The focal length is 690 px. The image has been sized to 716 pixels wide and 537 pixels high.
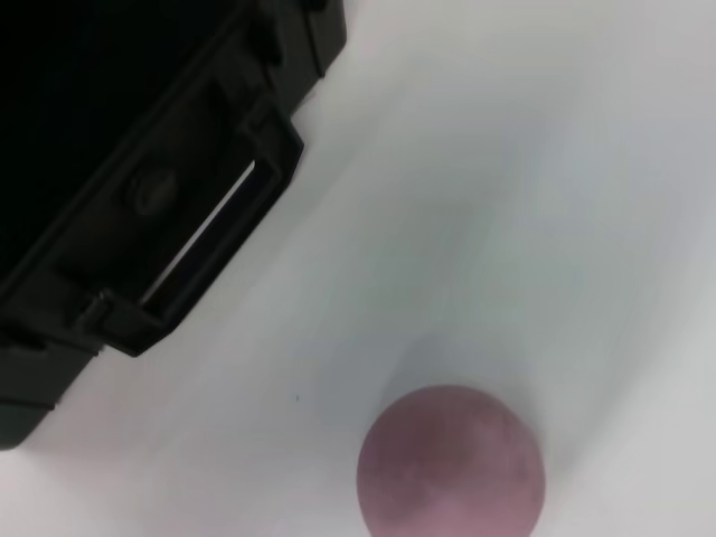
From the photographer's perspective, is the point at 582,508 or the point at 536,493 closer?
the point at 536,493

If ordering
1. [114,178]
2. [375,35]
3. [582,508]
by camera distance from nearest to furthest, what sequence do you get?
[114,178]
[582,508]
[375,35]

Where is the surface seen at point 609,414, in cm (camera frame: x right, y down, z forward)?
(10.8, 6.1, 28.1)

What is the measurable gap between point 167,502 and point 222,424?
1.50 inches

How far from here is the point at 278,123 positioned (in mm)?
271

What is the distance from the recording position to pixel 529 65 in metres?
0.306

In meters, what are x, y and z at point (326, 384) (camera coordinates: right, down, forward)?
(-0.006, 0.051, 0.291)

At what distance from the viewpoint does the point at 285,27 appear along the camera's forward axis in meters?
0.253

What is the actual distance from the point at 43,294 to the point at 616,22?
10.20 inches

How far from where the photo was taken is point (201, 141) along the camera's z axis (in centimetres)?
25.9

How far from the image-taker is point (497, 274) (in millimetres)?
293

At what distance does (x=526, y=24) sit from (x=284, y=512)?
0.234 metres

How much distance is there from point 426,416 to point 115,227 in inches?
4.99

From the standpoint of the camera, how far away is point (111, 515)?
28.9 cm

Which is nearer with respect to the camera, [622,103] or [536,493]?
[536,493]

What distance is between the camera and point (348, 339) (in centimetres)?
29.3

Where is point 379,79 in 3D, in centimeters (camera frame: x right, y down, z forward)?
(1.8, -8.1, 31.1)

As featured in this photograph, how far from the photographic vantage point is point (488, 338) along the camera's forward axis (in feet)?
0.949

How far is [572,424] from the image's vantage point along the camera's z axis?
0.922 ft

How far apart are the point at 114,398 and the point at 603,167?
0.230 metres

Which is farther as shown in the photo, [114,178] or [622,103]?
[622,103]

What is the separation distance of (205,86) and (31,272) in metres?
0.083

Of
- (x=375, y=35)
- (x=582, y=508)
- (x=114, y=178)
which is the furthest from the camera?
(x=375, y=35)
